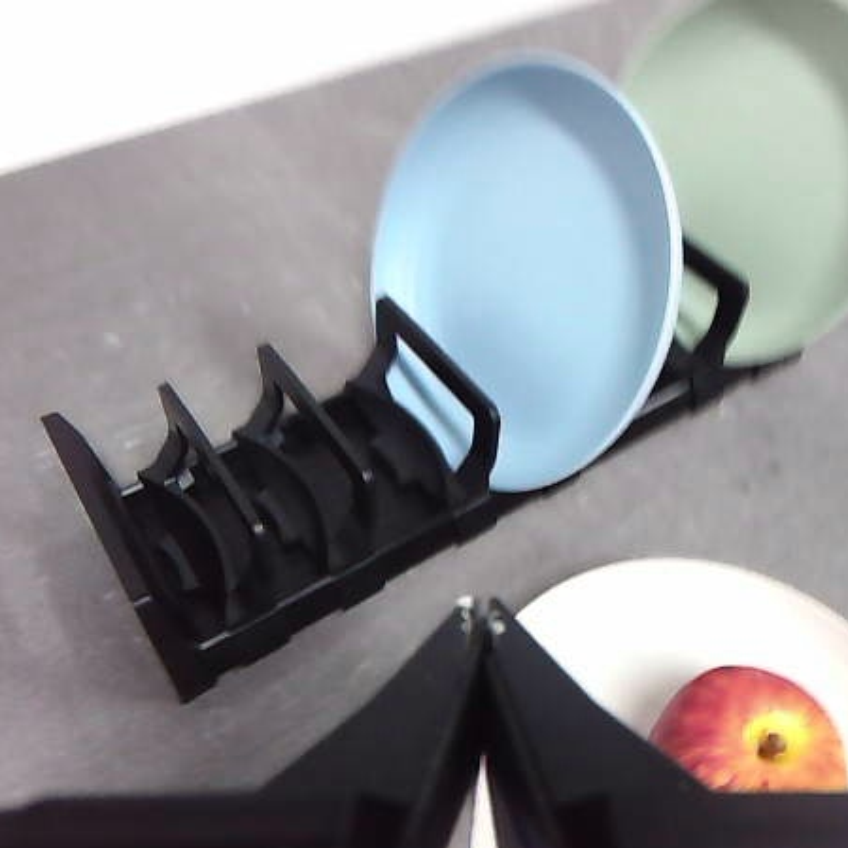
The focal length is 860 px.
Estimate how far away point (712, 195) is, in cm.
50.1
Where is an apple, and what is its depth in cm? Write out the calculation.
Pixel: (741, 728)
Edge pixels: (652, 729), (835, 729)
Apparent size = 835 - 652 = 183 px
Real size ≈ 6.5 cm
Distance = focal length × real size / apparent size = 860 × 6.5 / 183 = 30.5 cm
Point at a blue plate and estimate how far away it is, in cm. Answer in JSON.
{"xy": [527, 237], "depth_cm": 43.0}
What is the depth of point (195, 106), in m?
0.712
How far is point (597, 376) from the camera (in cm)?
39.8
